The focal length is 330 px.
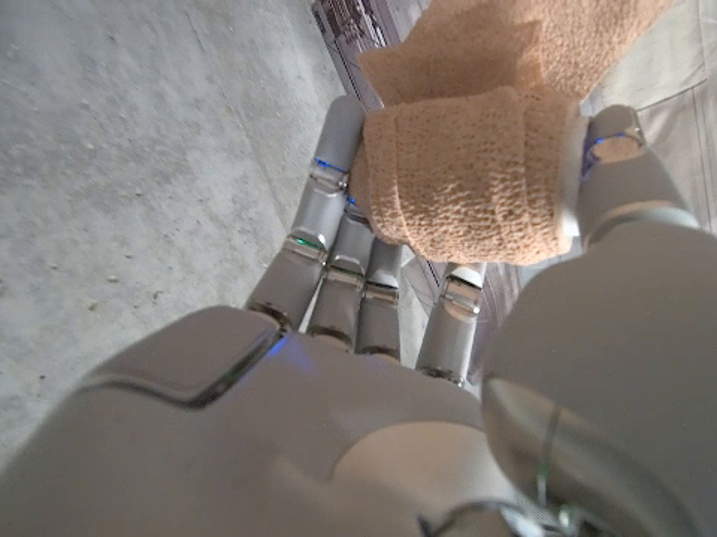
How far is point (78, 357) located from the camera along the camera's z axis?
35.3 centimetres

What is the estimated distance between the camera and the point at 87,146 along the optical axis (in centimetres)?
39.0

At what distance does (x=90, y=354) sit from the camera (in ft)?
1.182

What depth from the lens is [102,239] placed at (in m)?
0.385

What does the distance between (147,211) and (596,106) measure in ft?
2.005

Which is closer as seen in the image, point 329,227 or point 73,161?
point 329,227

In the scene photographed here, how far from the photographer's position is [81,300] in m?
0.362

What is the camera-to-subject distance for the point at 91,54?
409 millimetres

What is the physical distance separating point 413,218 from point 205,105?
0.503 m

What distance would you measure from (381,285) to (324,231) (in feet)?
0.104

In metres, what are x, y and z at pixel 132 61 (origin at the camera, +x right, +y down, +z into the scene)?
(-0.259, -0.223, 0.440)

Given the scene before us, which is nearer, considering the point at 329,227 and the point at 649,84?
the point at 329,227

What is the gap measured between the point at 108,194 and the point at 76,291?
10.0cm

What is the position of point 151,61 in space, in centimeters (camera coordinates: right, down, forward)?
(-24.9, -23.5, 45.9)

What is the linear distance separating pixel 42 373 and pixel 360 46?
1.877 feet

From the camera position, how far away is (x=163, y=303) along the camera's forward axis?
42.0 centimetres

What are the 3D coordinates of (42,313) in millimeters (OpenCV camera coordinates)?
(-277, 39, 340)

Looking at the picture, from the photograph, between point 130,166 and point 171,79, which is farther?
point 171,79

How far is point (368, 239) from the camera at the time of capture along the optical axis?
127mm

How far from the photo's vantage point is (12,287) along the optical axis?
32.9 cm

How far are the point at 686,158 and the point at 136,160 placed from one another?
69.9 centimetres
